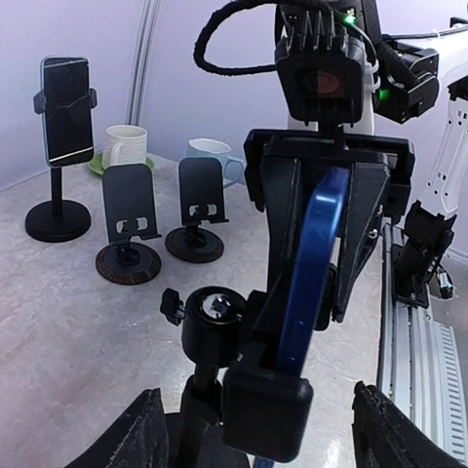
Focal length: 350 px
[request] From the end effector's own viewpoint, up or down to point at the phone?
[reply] Up, toward the phone.
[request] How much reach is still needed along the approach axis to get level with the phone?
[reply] The phone: 13.6 inches.
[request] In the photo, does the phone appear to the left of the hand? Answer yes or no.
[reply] Yes
